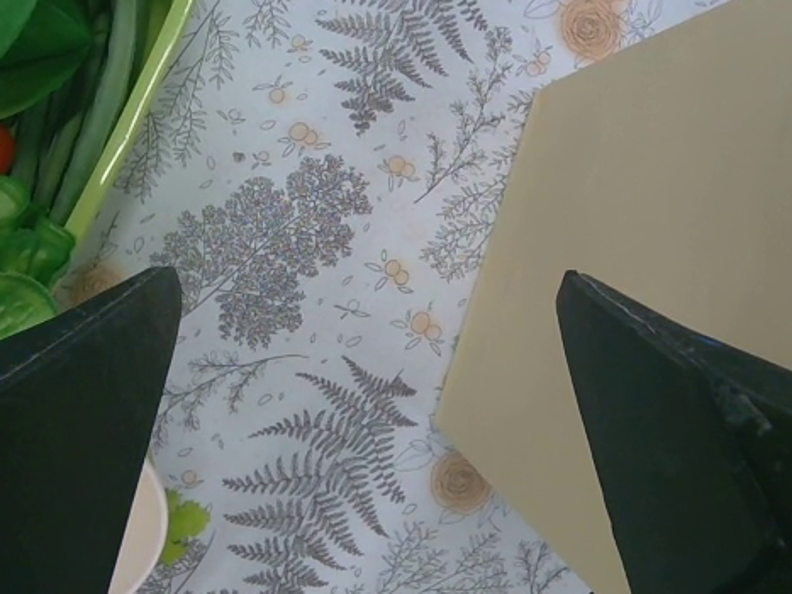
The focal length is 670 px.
The paper bag at pixel 730,170 lies roughly 13 cm from the fingertips.
